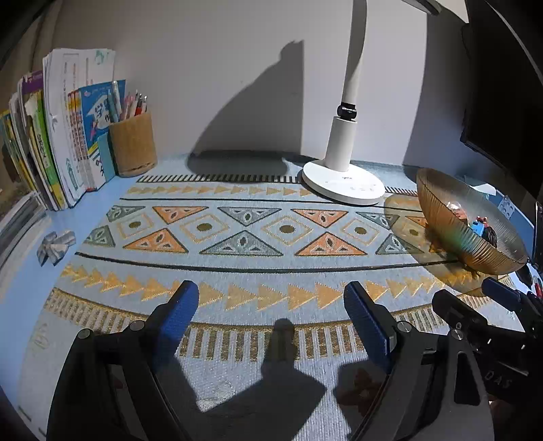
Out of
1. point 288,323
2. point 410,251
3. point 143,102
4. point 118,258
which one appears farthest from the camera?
point 143,102

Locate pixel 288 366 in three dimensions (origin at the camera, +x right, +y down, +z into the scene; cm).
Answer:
(1.4, 10.0, 12.4)

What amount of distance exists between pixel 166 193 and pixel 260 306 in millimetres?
234

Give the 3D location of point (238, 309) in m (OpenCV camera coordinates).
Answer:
(-0.026, 0.068, 0.161)

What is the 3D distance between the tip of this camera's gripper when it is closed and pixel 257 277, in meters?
0.060

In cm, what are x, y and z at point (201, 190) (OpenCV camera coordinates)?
(-10.5, -5.5, 31.0)

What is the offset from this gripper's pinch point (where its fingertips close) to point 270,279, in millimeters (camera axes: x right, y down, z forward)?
(2, 14, 58)

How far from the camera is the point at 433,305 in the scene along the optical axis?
0.112 meters

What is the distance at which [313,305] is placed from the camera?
16.8 centimetres

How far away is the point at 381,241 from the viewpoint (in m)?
0.242

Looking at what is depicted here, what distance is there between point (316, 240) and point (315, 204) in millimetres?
80

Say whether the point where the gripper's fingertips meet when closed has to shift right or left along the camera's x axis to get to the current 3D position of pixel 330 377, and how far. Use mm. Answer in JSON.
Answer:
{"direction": "right", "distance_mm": 44}

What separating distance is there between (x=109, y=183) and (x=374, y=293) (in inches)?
18.83

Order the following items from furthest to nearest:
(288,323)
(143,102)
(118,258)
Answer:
(143,102) > (118,258) > (288,323)

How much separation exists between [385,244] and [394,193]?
0.184m

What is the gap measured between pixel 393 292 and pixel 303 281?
0.318 feet

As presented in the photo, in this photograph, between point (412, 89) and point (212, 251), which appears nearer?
point (212, 251)

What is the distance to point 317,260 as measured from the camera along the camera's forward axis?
212mm

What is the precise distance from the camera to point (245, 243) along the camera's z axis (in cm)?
22.5

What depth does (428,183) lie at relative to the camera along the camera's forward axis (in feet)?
1.026

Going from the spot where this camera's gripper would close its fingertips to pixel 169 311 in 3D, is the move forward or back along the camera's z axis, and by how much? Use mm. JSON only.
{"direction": "back", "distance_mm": 50}

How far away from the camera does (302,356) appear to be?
13.1 centimetres

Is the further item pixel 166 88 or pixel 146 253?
pixel 166 88

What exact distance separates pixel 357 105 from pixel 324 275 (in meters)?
0.365

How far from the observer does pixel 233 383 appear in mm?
111

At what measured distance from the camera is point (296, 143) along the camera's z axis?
415 millimetres

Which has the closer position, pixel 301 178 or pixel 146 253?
pixel 146 253
